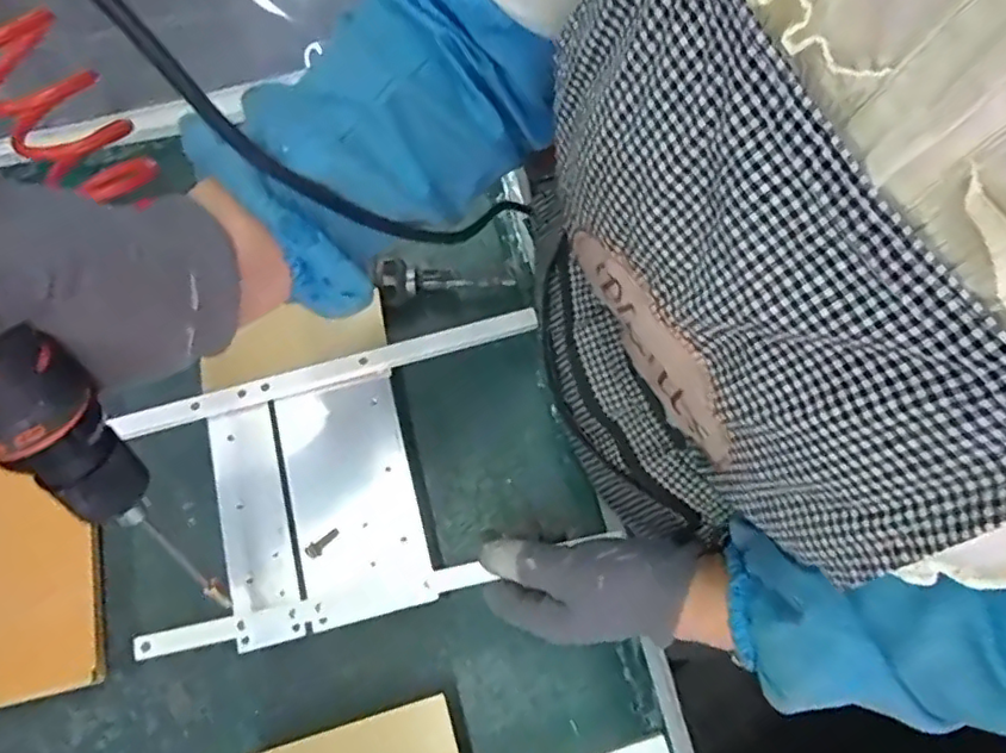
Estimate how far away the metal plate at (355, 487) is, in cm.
43.4
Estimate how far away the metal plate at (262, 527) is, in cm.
42.6
